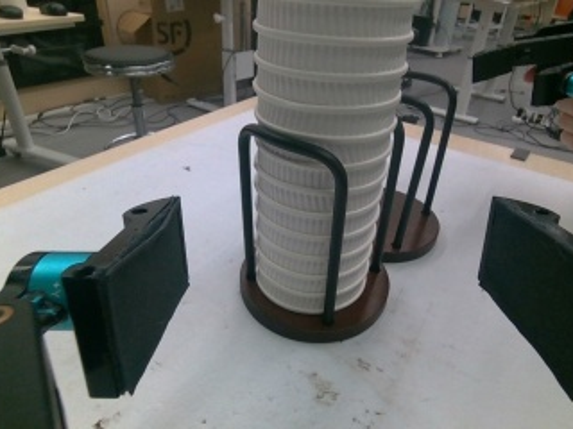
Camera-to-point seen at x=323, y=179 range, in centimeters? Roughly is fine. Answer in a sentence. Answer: It's 19 centimetres away.
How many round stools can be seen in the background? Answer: One stool
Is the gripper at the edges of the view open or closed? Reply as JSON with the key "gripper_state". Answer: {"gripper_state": "open"}
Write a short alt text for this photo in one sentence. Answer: A tall stack of white ribbed cups stands in a round-based holder with black metal rods, between the jaws of a robot gripper.
